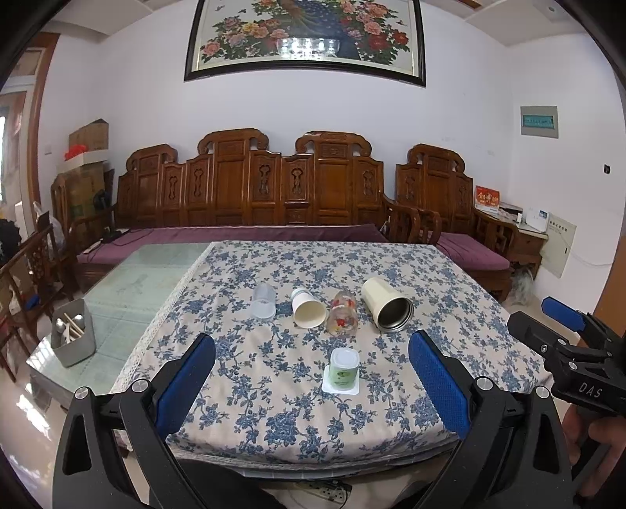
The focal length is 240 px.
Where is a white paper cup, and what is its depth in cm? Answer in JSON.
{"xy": [307, 308], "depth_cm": 49.8}
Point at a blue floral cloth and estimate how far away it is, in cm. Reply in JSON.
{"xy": [274, 411], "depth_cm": 32.1}
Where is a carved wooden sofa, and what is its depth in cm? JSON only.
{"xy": [250, 196], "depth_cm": 154.1}
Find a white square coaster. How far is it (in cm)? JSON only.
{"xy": [339, 388], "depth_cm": 36.1}
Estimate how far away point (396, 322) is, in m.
0.518
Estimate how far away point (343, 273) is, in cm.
74.6
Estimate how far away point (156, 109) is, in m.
1.293
